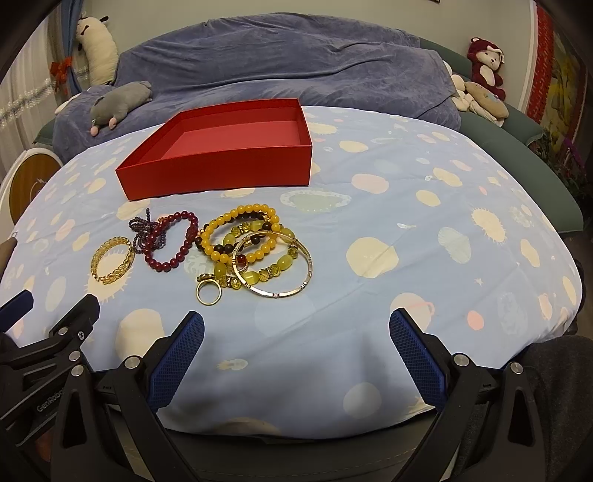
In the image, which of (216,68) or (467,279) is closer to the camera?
(467,279)

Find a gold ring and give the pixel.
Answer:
[208, 295]

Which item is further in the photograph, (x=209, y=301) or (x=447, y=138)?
(x=447, y=138)

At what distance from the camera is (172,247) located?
0.193 m

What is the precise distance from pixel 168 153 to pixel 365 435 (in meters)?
0.443

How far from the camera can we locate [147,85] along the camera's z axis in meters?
0.889

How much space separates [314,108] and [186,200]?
40.3cm

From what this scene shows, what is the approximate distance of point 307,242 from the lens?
19.8 centimetres

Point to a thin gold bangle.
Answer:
(295, 289)

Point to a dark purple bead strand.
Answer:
(143, 228)

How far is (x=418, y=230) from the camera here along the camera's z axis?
21.0 cm

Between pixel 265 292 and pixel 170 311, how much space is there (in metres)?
0.076

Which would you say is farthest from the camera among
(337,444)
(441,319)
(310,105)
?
(310,105)

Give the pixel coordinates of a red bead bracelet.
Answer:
[172,263]

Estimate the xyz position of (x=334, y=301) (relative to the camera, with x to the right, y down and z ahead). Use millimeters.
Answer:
(27, 38, 161)

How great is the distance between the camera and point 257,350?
0.136 meters

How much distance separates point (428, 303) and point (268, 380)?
0.427 ft

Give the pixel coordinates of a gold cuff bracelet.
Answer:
[115,268]

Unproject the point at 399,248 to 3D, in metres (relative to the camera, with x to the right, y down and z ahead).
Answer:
(0.092, -0.001, 0.194)

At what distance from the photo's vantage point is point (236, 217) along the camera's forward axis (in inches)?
8.26

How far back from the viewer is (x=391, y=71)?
923 millimetres

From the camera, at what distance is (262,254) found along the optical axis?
182 millimetres

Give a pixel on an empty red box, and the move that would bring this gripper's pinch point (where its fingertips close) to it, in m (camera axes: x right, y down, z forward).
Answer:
(222, 174), offset (-0.082, -0.118, 0.102)
